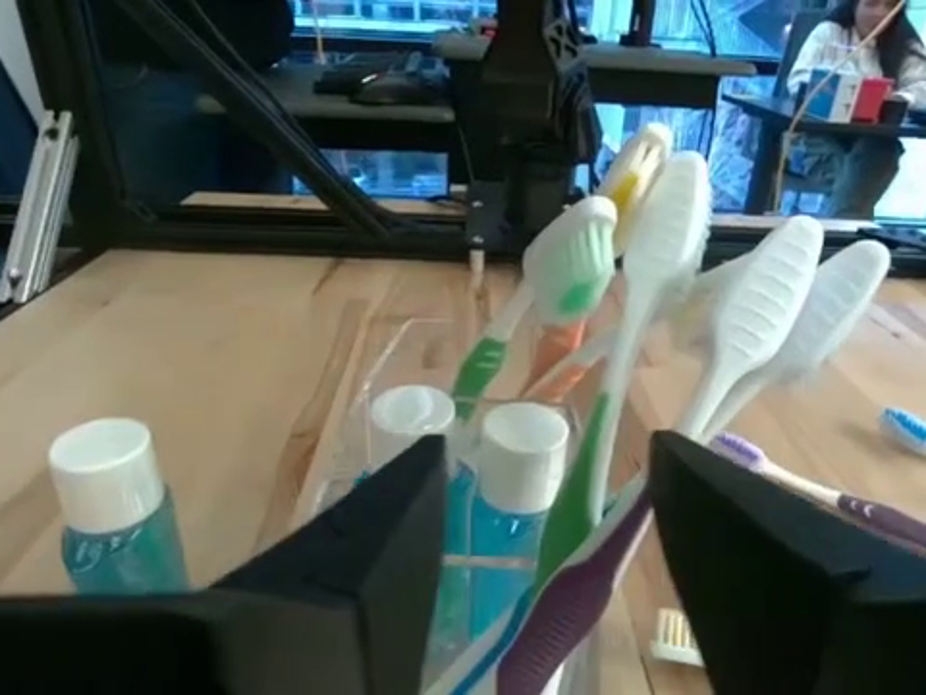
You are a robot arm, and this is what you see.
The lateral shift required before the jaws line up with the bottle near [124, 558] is 10.6cm left.
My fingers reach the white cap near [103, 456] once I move 10.6cm left, 2.1cm down and 3.4cm forward.
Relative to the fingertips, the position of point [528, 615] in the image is lower.
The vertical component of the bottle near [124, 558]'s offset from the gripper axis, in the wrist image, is 5.0cm down.
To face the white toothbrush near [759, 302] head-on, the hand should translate 3.7cm right and 2.4cm up.
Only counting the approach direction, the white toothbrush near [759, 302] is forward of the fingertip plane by 1.3cm.
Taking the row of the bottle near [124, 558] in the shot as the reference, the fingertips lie above it.
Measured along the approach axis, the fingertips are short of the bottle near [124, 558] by 3.2cm.
